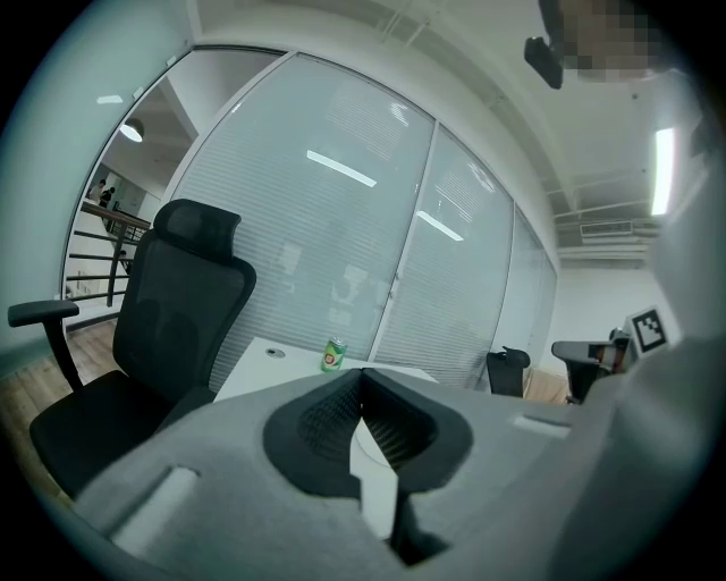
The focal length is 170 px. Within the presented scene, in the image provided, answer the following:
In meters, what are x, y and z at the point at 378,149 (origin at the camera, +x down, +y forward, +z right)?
(-0.722, 0.742, 0.081)

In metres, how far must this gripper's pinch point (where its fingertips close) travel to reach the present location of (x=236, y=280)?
0.56

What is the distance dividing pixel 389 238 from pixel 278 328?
2.088 feet

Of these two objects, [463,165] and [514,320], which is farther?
[514,320]

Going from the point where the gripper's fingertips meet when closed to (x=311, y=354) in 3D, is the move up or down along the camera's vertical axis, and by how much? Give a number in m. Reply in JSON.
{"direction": "down", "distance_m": 0.197}

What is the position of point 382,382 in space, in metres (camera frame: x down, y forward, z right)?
(0.053, 0.087, 0.011)

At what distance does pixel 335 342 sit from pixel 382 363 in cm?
41.5

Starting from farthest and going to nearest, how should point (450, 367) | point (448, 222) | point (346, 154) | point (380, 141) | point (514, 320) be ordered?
point (514, 320), point (450, 367), point (448, 222), point (380, 141), point (346, 154)

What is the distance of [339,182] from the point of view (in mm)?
691

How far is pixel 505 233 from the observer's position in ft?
3.95

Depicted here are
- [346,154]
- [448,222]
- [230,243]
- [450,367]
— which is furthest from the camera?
[450,367]

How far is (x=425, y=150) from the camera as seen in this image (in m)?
0.85

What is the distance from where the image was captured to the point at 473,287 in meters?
1.04

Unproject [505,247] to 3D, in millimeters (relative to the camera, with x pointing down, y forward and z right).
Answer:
(-347, 1205, 1230)

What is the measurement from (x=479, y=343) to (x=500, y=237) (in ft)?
2.91

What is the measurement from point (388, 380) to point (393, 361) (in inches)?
32.86

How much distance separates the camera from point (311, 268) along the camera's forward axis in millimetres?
680

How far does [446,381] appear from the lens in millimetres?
1019

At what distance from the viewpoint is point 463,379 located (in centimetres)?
109.4

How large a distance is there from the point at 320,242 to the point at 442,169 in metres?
0.91

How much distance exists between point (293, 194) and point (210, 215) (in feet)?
1.08

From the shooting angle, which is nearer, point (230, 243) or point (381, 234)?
point (230, 243)

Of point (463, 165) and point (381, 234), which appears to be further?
point (463, 165)

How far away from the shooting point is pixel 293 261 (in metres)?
0.65

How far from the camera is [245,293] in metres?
0.48

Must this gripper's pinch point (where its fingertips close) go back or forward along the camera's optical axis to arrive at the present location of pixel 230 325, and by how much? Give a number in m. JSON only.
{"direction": "forward", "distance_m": 0.340}

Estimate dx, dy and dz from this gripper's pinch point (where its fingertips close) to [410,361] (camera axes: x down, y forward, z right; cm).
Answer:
(35.2, 77.2, 25.3)
